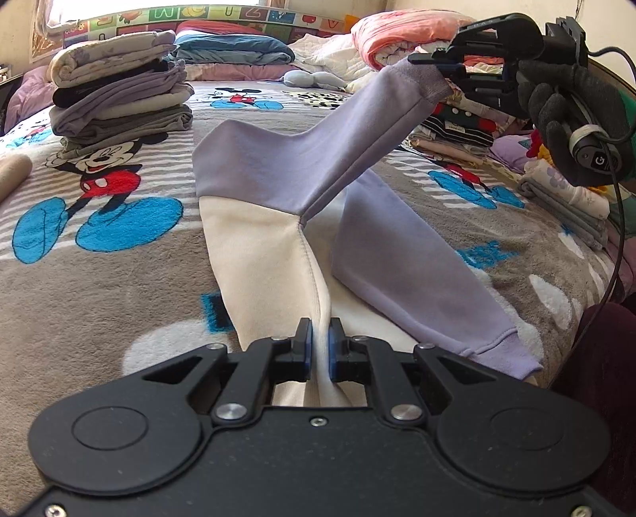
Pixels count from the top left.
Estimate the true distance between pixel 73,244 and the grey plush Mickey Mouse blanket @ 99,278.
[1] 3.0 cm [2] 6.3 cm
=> 2
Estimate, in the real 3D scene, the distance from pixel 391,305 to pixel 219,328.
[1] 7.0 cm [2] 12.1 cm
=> 2
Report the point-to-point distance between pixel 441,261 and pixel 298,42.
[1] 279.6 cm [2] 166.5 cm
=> 2
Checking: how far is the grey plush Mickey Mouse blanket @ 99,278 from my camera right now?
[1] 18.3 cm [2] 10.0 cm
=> 1
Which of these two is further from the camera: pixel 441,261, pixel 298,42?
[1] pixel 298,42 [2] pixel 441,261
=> 1
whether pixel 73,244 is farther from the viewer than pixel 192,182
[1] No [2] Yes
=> 1
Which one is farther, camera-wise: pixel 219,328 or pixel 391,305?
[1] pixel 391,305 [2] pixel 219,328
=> 1
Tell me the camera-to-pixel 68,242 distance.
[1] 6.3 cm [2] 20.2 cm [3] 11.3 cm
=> 2
